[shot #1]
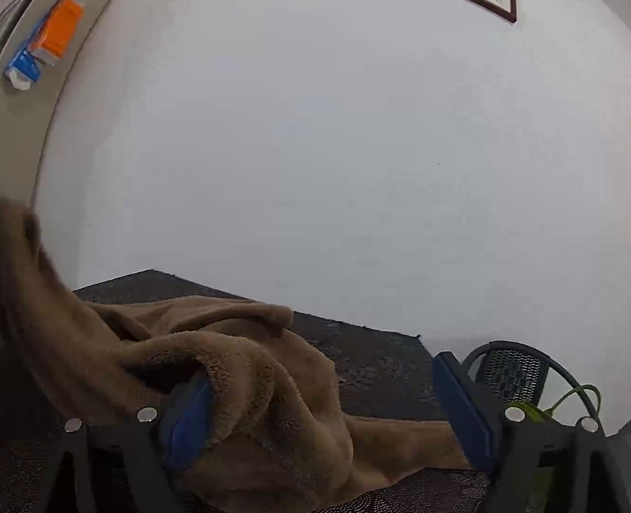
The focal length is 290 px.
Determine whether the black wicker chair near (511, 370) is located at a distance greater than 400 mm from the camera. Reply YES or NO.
YES
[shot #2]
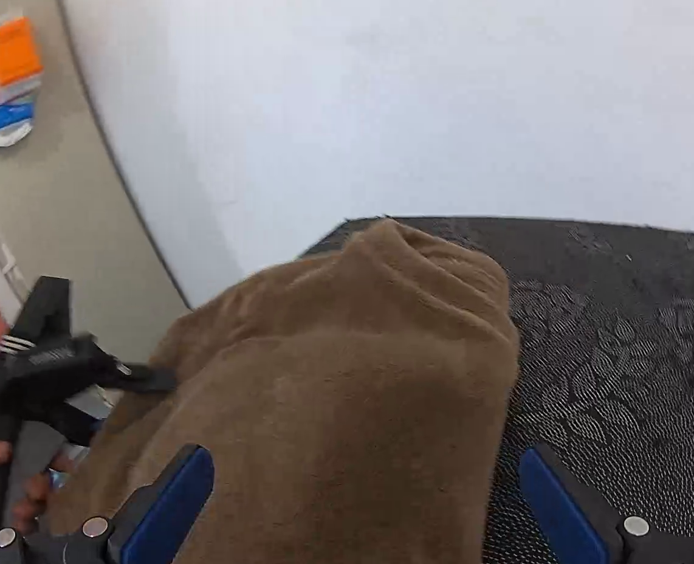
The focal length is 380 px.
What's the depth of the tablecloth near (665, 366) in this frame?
Measured from the camera, the tablecloth near (665, 366) is 190 mm away.
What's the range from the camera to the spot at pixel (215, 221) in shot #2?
Along the camera's viewing axis, the spot at pixel (215, 221) in shot #2 is 800 mm out.
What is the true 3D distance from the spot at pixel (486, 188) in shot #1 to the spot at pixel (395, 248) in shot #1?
The straight-line distance between the spot at pixel (486, 188) in shot #1 and the spot at pixel (395, 248) in shot #1 is 336 mm.
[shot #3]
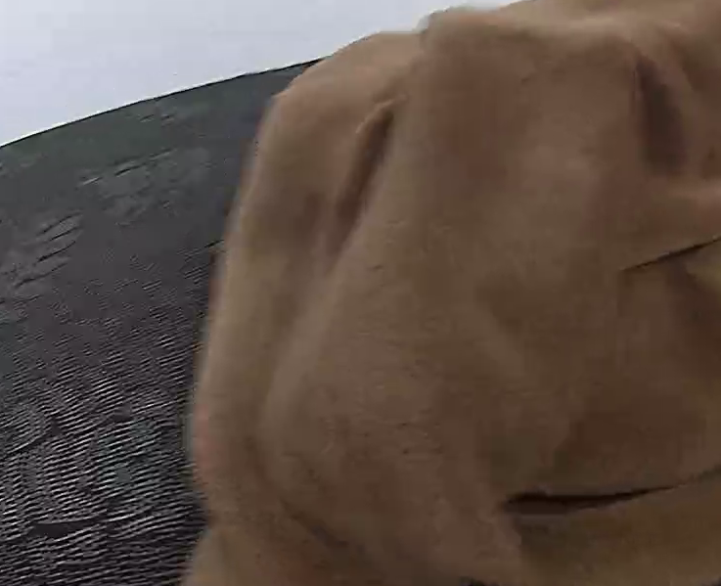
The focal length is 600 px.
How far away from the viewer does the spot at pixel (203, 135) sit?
The camera sees the spot at pixel (203, 135) at a depth of 457 mm.
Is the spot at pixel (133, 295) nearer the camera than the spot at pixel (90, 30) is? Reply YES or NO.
YES
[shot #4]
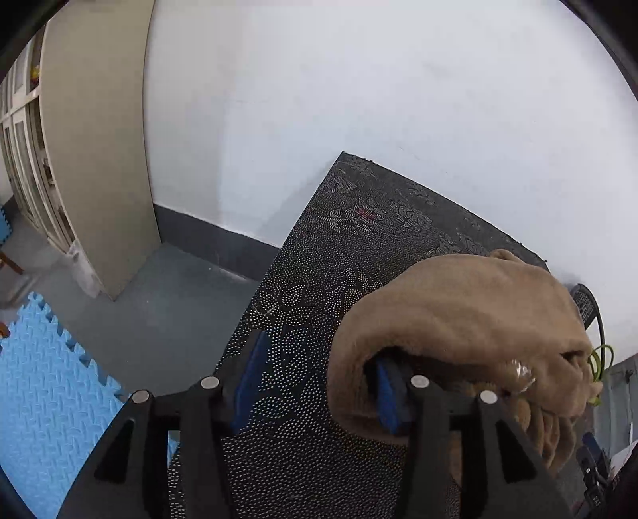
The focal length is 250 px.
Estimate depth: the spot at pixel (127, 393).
The estimated depth of the spot at pixel (127, 393) from the camera is 648 mm.
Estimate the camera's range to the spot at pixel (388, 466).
The range from the camera to the spot at pixel (388, 466) is 153 mm.
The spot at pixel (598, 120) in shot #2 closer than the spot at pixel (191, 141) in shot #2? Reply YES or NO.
YES
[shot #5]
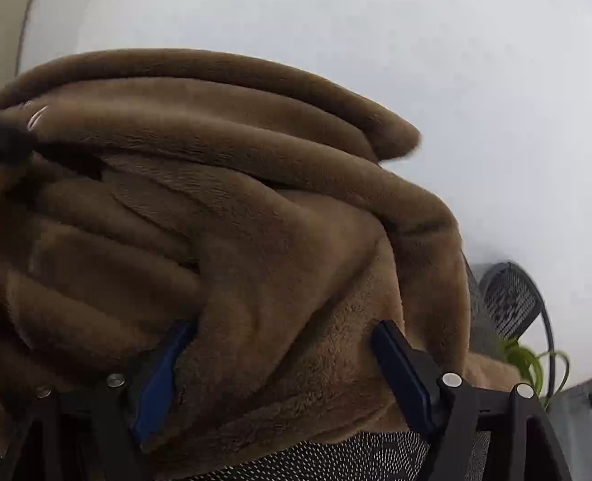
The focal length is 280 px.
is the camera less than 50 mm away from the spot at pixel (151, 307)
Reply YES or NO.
NO
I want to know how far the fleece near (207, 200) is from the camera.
In this image, the depth of the fleece near (207, 200) is roughly 96 mm.
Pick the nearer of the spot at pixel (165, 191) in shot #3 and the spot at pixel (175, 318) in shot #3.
Depth-wise, of the spot at pixel (165, 191) in shot #3 and the spot at pixel (175, 318) in shot #3, the nearer is the spot at pixel (175, 318) in shot #3.
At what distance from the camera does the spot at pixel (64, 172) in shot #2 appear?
The camera depth at the spot at pixel (64, 172) in shot #2 is 779 mm.
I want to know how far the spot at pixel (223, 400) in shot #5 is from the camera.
The distance from the camera to the spot at pixel (223, 400) in shot #5 is 83 mm.
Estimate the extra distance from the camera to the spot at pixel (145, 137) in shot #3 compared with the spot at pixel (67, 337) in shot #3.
The camera's distance to the spot at pixel (145, 137) in shot #3 is greater than its distance to the spot at pixel (67, 337) in shot #3 by 207 mm.
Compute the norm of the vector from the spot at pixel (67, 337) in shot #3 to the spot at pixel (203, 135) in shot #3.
Between the spot at pixel (67, 337) in shot #3 and the spot at pixel (203, 135) in shot #3, the distance is 247 mm.
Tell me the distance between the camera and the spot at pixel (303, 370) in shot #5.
The camera depth at the spot at pixel (303, 370) in shot #5 is 94 mm.
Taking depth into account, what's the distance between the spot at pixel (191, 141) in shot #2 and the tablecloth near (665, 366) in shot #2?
The 3D distance between the spot at pixel (191, 141) in shot #2 and the tablecloth near (665, 366) in shot #2 comes to 822 mm.
